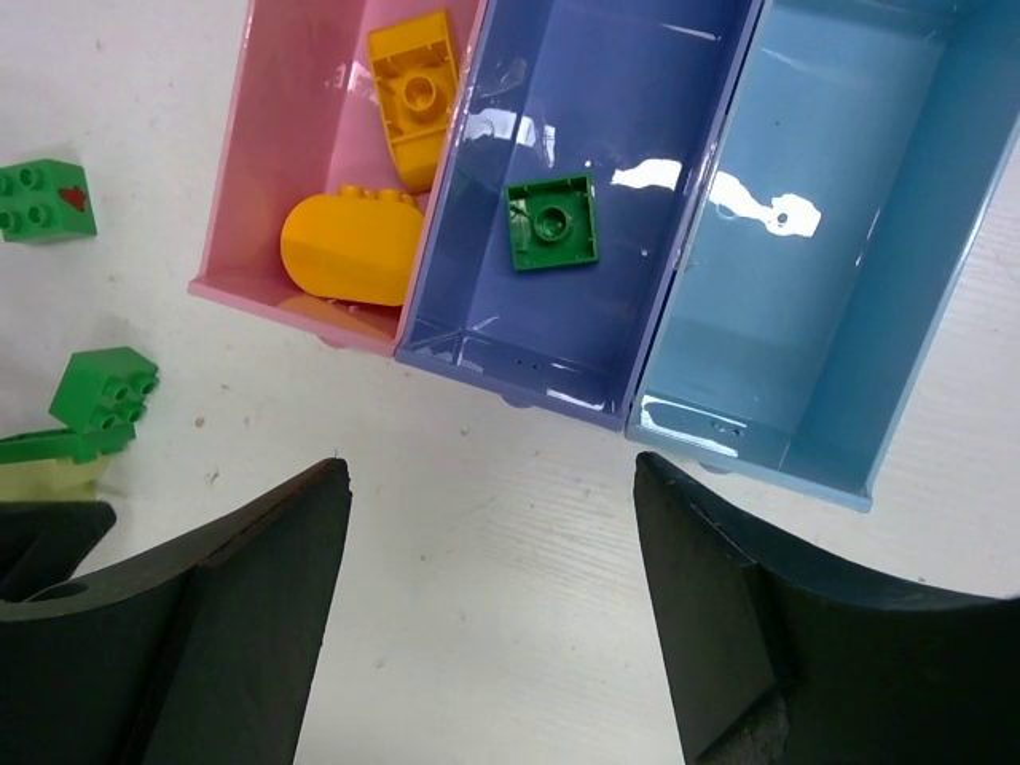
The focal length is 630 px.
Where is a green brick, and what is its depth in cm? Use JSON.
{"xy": [43, 192], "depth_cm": 27.2}
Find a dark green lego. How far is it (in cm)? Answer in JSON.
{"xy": [550, 211], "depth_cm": 23.4}
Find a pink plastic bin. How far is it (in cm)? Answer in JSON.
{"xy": [306, 134], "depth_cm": 23.9}
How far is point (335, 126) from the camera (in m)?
0.258
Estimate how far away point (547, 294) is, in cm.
25.8
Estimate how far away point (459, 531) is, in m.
0.284
